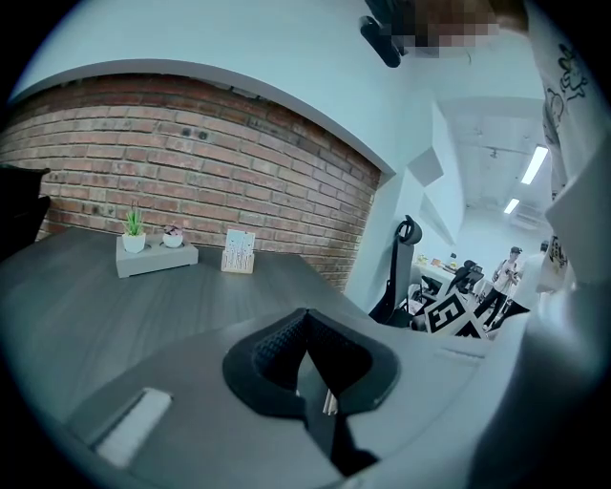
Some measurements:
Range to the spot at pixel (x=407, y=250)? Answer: 85.4 centimeters
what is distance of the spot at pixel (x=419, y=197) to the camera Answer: 94.7 centimeters
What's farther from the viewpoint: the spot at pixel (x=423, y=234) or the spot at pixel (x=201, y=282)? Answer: the spot at pixel (x=423, y=234)
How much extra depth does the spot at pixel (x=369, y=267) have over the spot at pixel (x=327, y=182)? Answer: 21.1 centimeters
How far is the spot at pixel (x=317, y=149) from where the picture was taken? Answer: 65.1 centimeters
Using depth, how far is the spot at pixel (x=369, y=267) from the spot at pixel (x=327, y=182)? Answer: 63.2 centimeters
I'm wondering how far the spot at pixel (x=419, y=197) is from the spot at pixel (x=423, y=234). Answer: 123.3 centimeters
